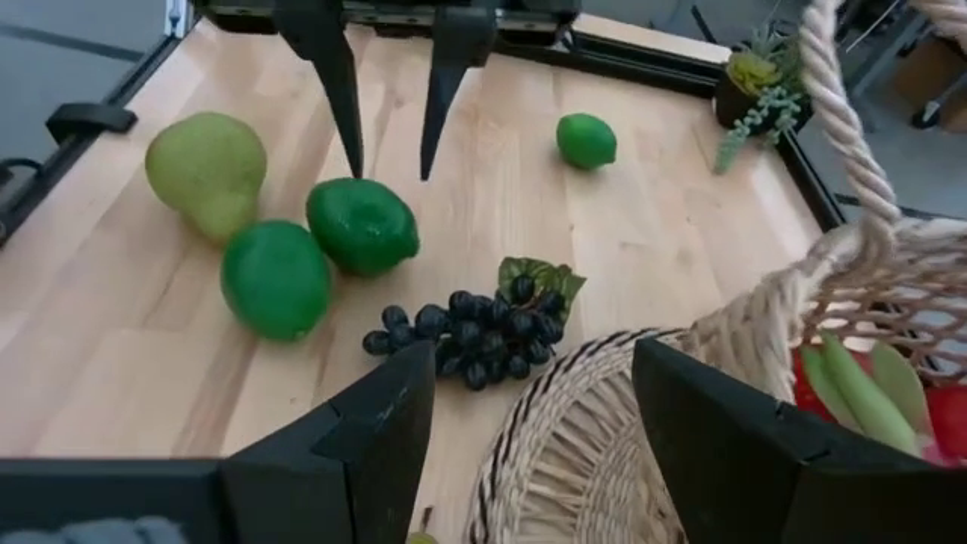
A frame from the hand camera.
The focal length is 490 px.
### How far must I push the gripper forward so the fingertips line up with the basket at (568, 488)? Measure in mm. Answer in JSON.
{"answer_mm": 142}

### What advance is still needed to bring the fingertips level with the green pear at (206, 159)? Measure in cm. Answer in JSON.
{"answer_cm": 24.4}

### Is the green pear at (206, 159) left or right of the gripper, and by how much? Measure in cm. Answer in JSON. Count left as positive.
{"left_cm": 20.3}

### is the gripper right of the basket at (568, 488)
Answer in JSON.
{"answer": false}

